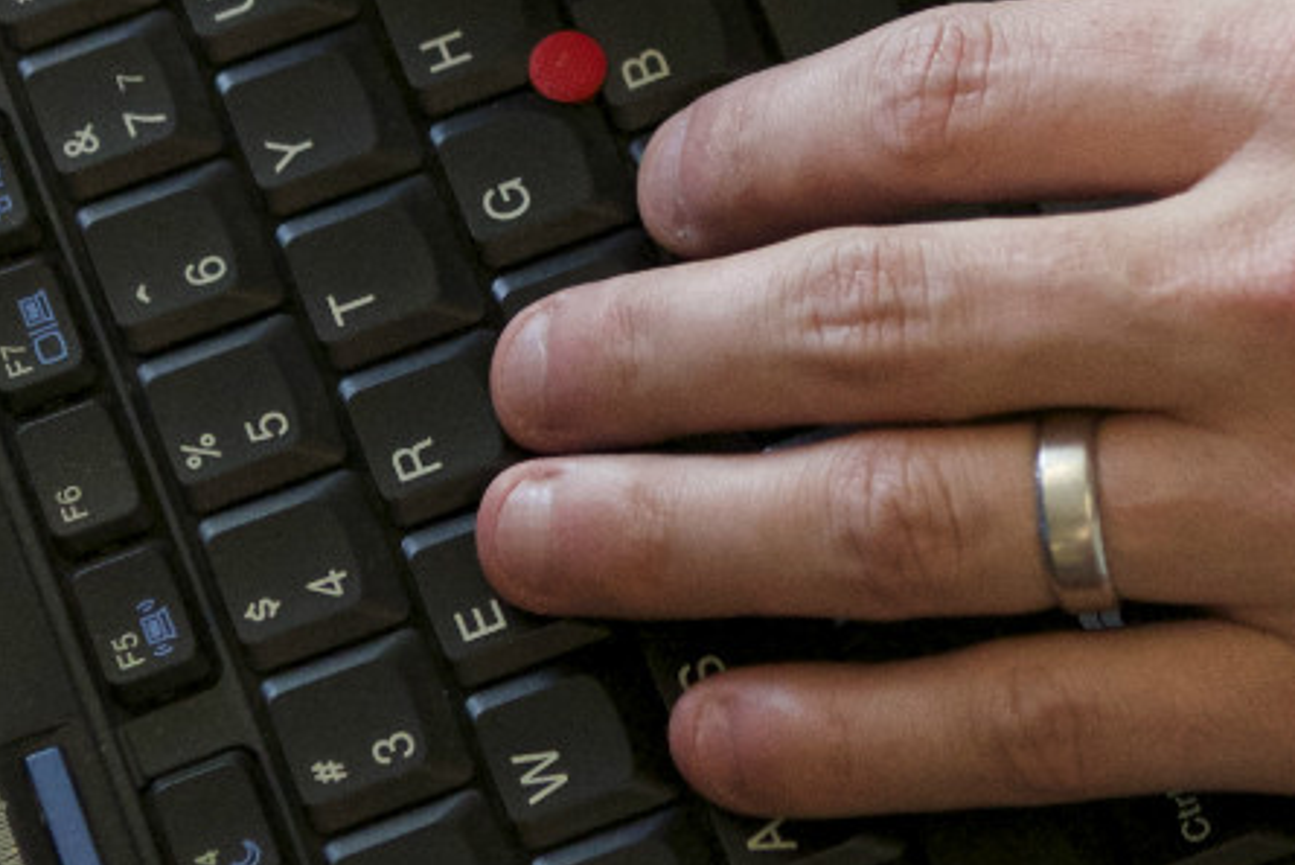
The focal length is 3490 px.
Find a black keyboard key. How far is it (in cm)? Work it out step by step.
Location: (368, 732)
Opposite edges: (280, 747), (458, 720)
Size in the image = √((458 - 280)² + (747 - 720)²) = 180 px
Real size ≈ 1.7 cm
Depth = focal length × real size / size in the image = 3490 × 1.7 / 180 = 33.0 cm
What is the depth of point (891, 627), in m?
0.334
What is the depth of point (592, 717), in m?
0.332
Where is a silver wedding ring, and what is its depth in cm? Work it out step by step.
Location: (1072, 519)
Opposite edges: (1057, 415), (1089, 627)
Size in the image = √((1089 - 1057)² + (627 - 415)²) = 214 px
Real size ≈ 2.0 cm
Depth = focal length × real size / size in the image = 3490 × 2.0 / 214 = 32.6 cm
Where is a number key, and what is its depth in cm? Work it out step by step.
Location: (240, 415)
Opposite edges: (155, 429), (327, 400)
Size in the image = √((327 - 155)² + (429 - 400)²) = 174 px
Real size ≈ 1.7 cm
Depth = focal length × real size / size in the image = 3490 × 1.7 / 174 = 34.1 cm
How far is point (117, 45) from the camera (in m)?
0.345
